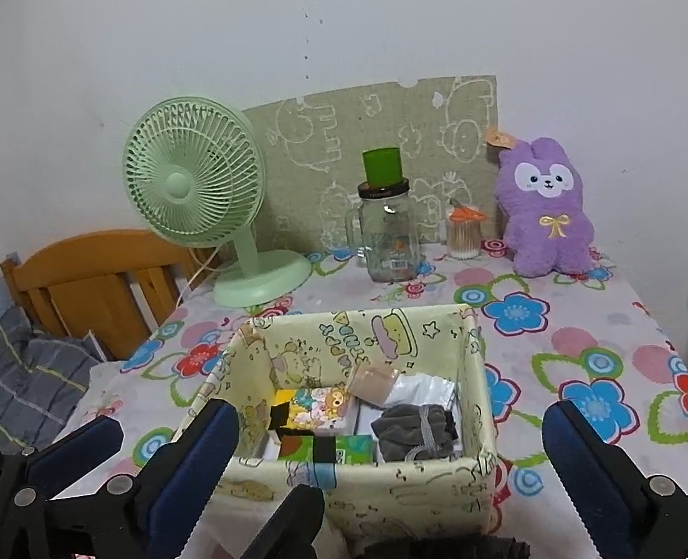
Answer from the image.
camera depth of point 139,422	374 mm
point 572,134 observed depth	515 mm
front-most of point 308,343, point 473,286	point 308,343
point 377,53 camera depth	534 mm
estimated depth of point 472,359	234 mm
